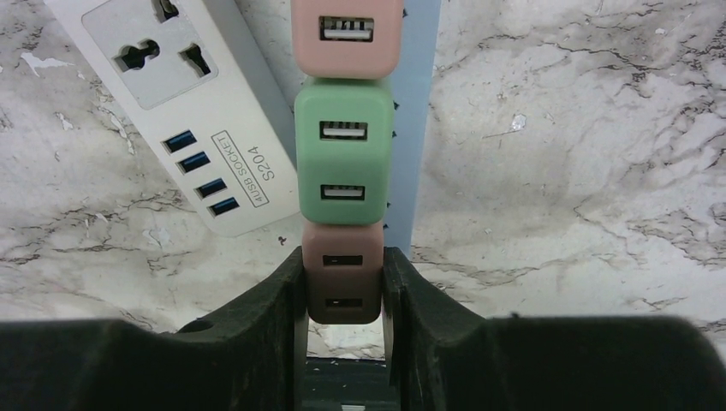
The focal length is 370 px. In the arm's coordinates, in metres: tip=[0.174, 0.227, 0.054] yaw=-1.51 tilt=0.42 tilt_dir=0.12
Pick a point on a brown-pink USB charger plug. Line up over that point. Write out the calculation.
Brown-pink USB charger plug: pixel (344, 295)
Where the gripper would land: (348, 253)
Error right in the image: about 0.000 m
Error up in the image: about 0.000 m
Image right, in the arm's axes = (cos(yaw), sin(yaw)) = (cos(-1.51), sin(-1.51)) = (0.061, -0.998)
Image up, in the arm's axes = (-sin(yaw), cos(yaw)) = (0.998, 0.061)
Move = error right * image right + error up * image up = 0.000 * (0.061, -0.998) + 0.000 * (0.998, 0.061) = (0.000, 0.000) m
Goal = tip + move = (0.174, 0.227) + (0.000, 0.000) = (0.174, 0.227) m
Distance to move = sqrt(0.000^2 + 0.000^2) = 0.000 m
Lined up before the move (within 0.02 m)? 0.000 < 0.02, so yes
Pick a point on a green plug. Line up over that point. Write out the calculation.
Green plug: pixel (344, 163)
Where the gripper would land: (348, 253)
Error right in the image: about 0.001 m
Error up in the image: about 0.048 m
Image right, in the arm's axes = (cos(yaw), sin(yaw)) = (cos(-1.51), sin(-1.51)) = (0.061, -0.998)
Image up, in the arm's axes = (-sin(yaw), cos(yaw)) = (0.998, 0.061)
Move = error right * image right + error up * image up = 0.001 * (0.061, -0.998) + 0.048 * (0.998, 0.061) = (0.048, 0.002) m
Goal = tip + move = (0.174, 0.227) + (0.048, 0.002) = (0.222, 0.229) m
Distance to move = sqrt(0.048^2 + 0.002^2) = 0.048 m
Lined up before the move (within 0.02 m)? 0.048 >= 0.02, so no
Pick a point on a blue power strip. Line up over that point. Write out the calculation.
Blue power strip: pixel (407, 128)
Where the gripper would land: (348, 253)
Error right in the image: about 0.023 m
Error up in the image: about 0.047 m
Image right, in the arm's axes = (cos(yaw), sin(yaw)) = (cos(-1.51), sin(-1.51)) = (0.061, -0.998)
Image up, in the arm's axes = (-sin(yaw), cos(yaw)) = (0.998, 0.061)
Move = error right * image right + error up * image up = 0.023 * (0.061, -0.998) + 0.047 * (0.998, 0.061) = (0.048, -0.020) m
Goal = tip + move = (0.174, 0.227) + (0.048, -0.020) = (0.222, 0.207) m
Distance to move = sqrt(0.048^2 + (-0.020)^2) = 0.052 m
Lined up before the move (within 0.02 m)? 0.052 >= 0.02, so no
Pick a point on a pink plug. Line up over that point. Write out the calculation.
Pink plug: pixel (347, 34)
Where the gripper would land: (348, 253)
Error right in the image: about 0.003 m
Error up in the image: about 0.080 m
Image right, in the arm's axes = (cos(yaw), sin(yaw)) = (cos(-1.51), sin(-1.51)) = (0.061, -0.998)
Image up, in the arm's axes = (-sin(yaw), cos(yaw)) = (0.998, 0.061)
Move = error right * image right + error up * image up = 0.003 * (0.061, -0.998) + 0.080 * (0.998, 0.061) = (0.080, 0.002) m
Goal = tip + move = (0.174, 0.227) + (0.080, 0.002) = (0.254, 0.229) m
Distance to move = sqrt(0.080^2 + 0.002^2) = 0.080 m
Lined up before the move (within 0.02 m)? 0.080 >= 0.02, so no
